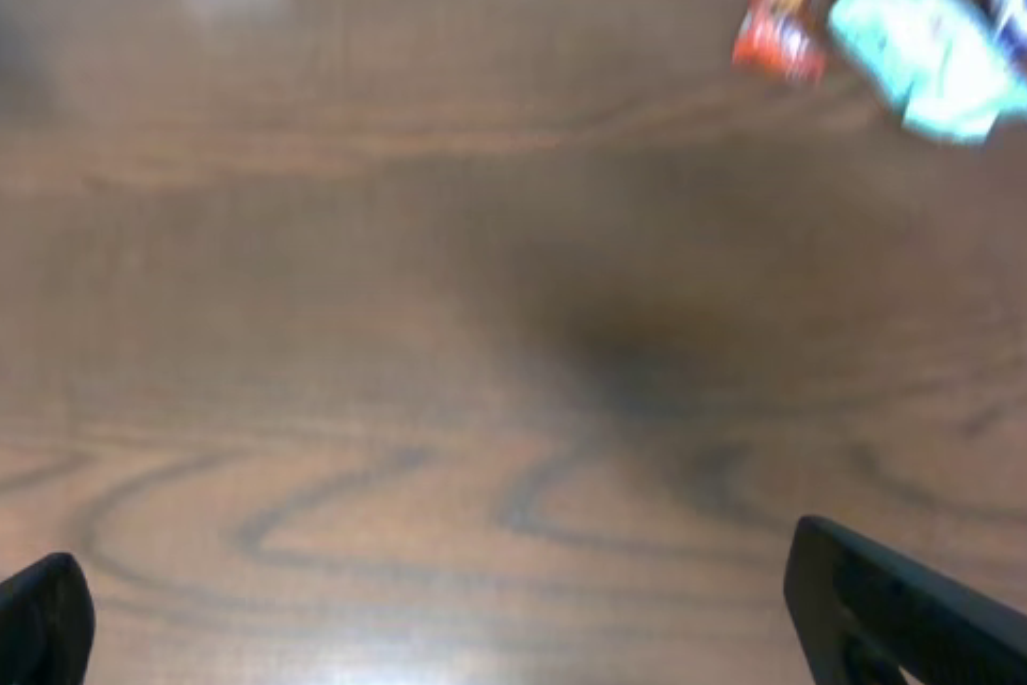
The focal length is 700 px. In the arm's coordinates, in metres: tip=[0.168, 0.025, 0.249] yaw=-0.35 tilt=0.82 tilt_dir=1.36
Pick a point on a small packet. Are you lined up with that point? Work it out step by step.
Small packet: pixel (776, 45)
Going straight down, the gripper lands at: (495, 613)
Offset right in the picture ≈ 0.174 m
Offset up in the picture ≈ 0.304 m
Picture right, in the arm's axes = (cos(yaw), sin(yaw)) = (cos(-0.35), sin(-0.35)) = (0.939, -0.343)
Picture up, in the arm's axes = (-sin(yaw), cos(yaw)) = (0.343, 0.939)
Move = offset right * picture right + offset up * picture up = 0.174 * (0.939, -0.343) + 0.304 * (0.343, 0.939) = (0.268, 0.226) m
Target = tip + move = (0.168, 0.025) + (0.268, 0.226) = (0.436, 0.251) m
Length of the move = sqrt(0.268^2 + 0.226^2) = 0.351 m
Lined up (within 0.02 m)? 0.351 >= 0.02, so no
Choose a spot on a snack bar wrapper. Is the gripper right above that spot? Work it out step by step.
Snack bar wrapper: pixel (914, 33)
Going straight down, the gripper lands at: (495, 613)
Offset right in the picture ≈ 0.237 m
Offset up in the picture ≈ 0.288 m
Picture right, in the arm's axes = (cos(yaw), sin(yaw)) = (cos(-0.35), sin(-0.35)) = (0.939, -0.343)
Picture up, in the arm's axes = (-sin(yaw), cos(yaw)) = (0.343, 0.939)
Move = offset right * picture right + offset up * picture up = 0.237 * (0.939, -0.343) + 0.288 * (0.343, 0.939) = (0.321, 0.189) m
Target = tip + move = (0.168, 0.025) + (0.321, 0.189) = (0.489, 0.214) m
Length of the move = sqrt(0.321^2 + 0.189^2) = 0.373 m
Lined up (within 0.02 m)? 0.373 >= 0.02, so no
